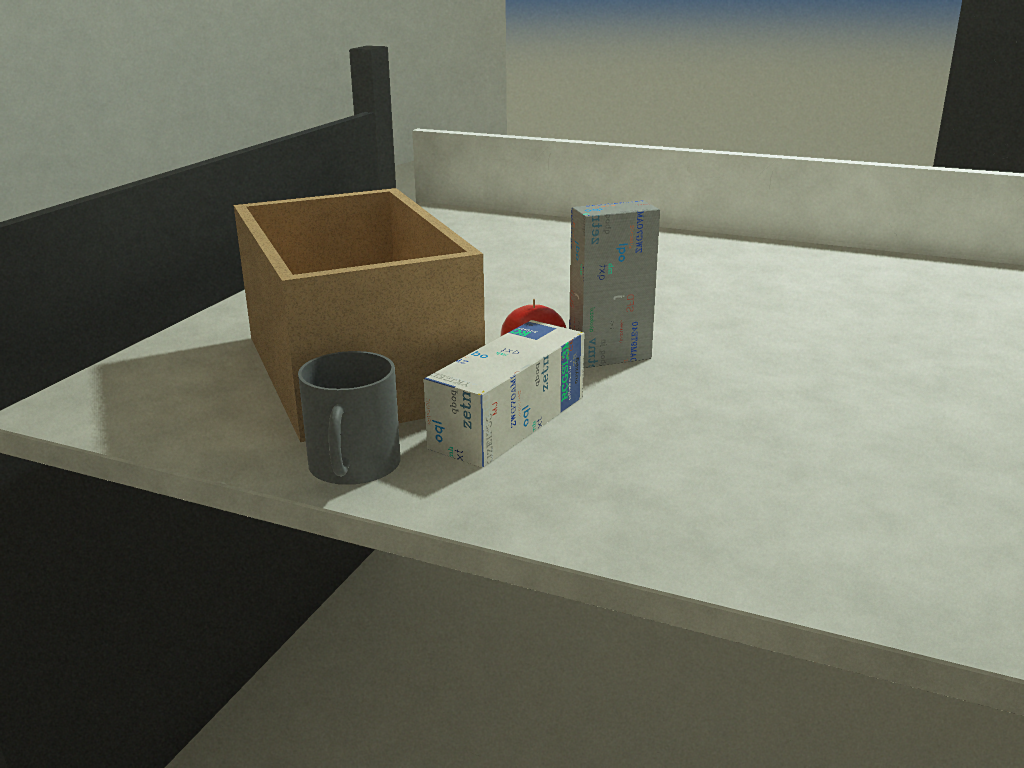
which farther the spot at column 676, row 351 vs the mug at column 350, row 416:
the spot at column 676, row 351
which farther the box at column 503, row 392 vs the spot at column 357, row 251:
the spot at column 357, row 251
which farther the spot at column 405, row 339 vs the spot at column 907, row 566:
the spot at column 405, row 339
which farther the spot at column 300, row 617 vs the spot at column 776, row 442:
the spot at column 300, row 617
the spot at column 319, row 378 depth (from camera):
36.4 inches
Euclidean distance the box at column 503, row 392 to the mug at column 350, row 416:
5.8 inches
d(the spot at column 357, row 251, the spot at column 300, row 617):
36.3 inches
